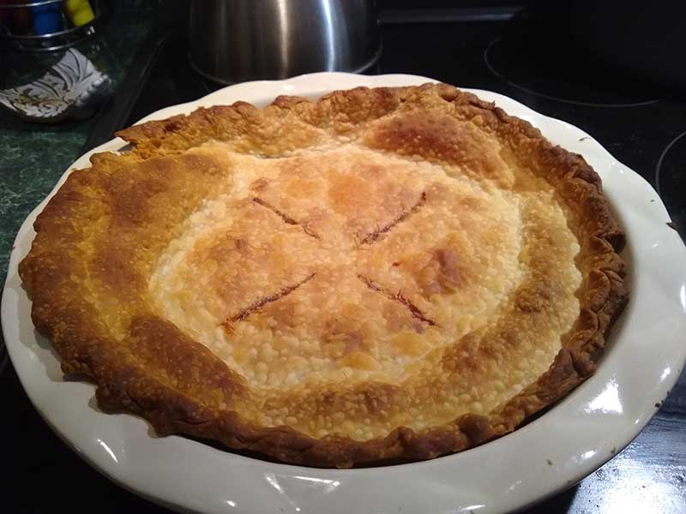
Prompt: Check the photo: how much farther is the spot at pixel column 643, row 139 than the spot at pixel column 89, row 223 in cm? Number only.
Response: 12.1

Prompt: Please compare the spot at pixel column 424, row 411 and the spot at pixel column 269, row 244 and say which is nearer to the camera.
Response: spot at pixel column 424, row 411

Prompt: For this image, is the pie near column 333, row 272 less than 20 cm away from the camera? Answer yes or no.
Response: no

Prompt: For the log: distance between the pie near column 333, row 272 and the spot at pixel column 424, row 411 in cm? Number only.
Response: 7.8

